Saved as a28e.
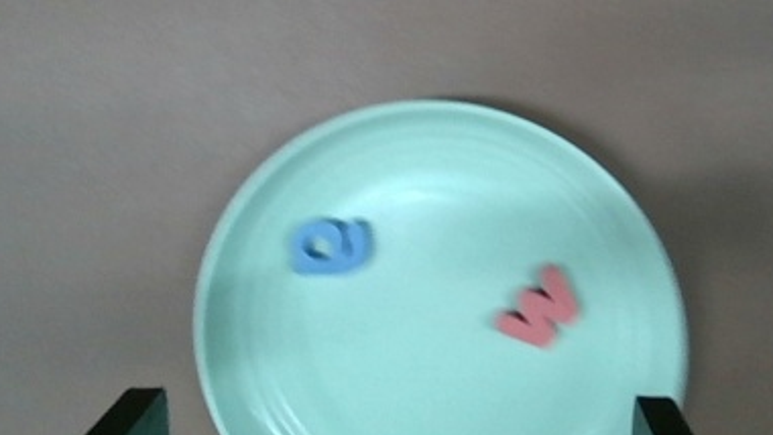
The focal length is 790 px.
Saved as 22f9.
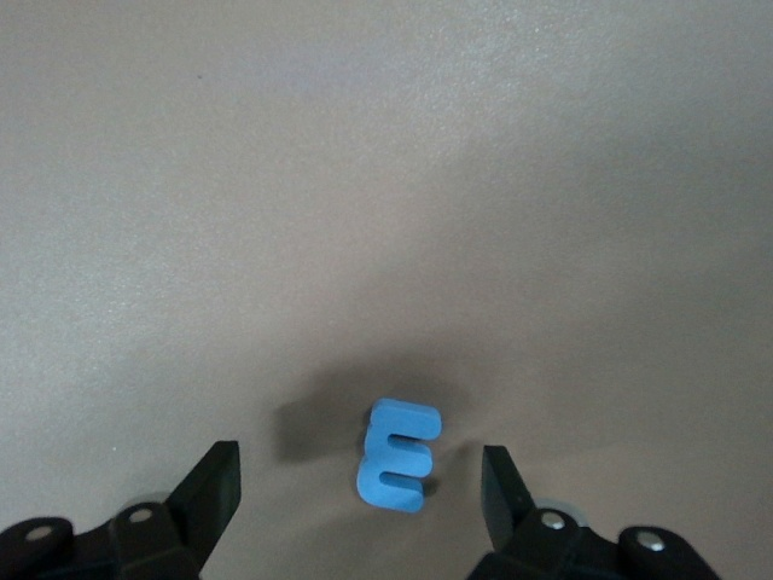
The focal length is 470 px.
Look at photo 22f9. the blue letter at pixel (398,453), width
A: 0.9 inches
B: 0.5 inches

A

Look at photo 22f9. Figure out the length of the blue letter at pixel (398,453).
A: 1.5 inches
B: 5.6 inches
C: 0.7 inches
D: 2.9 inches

A

